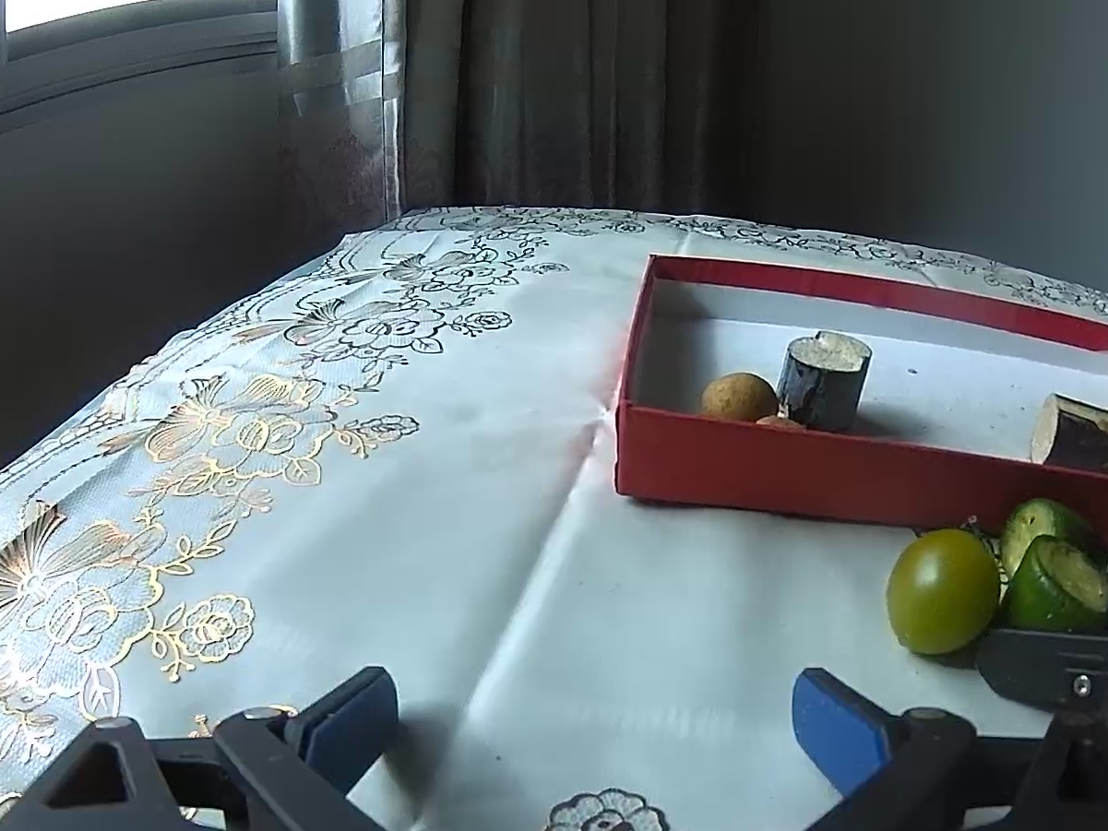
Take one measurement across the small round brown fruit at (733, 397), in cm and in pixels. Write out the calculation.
Physical size ≈ 2.8 cm
Opposite edges: (701, 397), (776, 397)
Size in pixels = 776 - 701 = 75 px
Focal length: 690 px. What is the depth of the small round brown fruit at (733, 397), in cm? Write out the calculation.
Distance = focal length · physical size / size in pixels = 690 · 2.8 / 75 = 25.8 cm
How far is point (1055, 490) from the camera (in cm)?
19.9
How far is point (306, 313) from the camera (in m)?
0.390
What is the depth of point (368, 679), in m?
0.137
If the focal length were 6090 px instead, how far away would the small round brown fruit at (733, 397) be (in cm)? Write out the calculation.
Distance = focal length · physical size / size in pixels = 6090 · 2.8 / 75 = 227.4 cm
